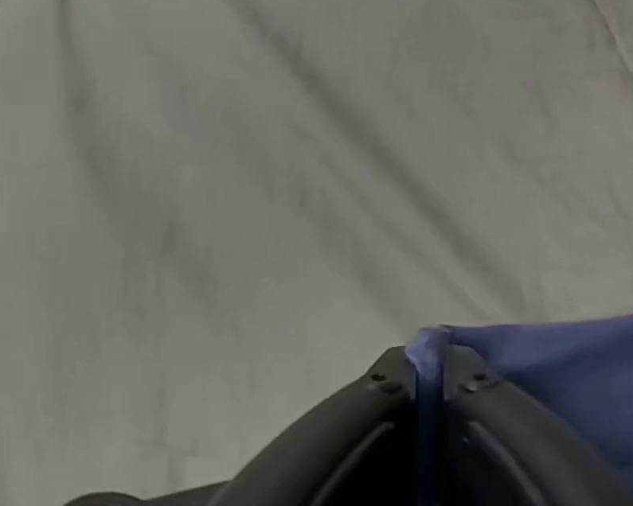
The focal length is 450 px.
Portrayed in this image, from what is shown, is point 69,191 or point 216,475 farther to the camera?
point 69,191

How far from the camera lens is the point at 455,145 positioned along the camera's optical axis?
18.2 centimetres

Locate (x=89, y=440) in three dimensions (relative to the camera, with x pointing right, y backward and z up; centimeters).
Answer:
(-9.4, -16.6, -7.8)

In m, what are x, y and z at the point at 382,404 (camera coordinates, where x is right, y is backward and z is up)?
(0.012, -0.088, -0.031)

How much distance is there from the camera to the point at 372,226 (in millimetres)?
176

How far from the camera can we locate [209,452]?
0.150 m

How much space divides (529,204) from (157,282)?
0.158m

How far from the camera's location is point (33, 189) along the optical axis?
271mm

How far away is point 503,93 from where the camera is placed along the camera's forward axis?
0.188 meters

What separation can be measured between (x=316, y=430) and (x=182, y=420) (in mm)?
96

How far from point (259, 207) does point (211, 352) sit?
6.6 cm

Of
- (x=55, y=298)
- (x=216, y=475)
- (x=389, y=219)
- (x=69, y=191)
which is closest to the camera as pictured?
(x=216, y=475)

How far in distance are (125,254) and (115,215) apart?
2.9 centimetres

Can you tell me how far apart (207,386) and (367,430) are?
0.096 metres

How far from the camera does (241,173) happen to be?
0.213m

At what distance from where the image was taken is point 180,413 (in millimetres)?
161

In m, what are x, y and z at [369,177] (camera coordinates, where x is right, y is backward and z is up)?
(0.022, -0.188, 0.032)

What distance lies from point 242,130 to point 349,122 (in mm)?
58

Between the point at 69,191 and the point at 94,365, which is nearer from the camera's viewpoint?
the point at 94,365

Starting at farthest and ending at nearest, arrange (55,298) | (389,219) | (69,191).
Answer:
(69,191) > (55,298) > (389,219)

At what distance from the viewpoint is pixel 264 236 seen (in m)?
0.190

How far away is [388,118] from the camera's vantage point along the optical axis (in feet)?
0.654

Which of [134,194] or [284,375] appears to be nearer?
[284,375]
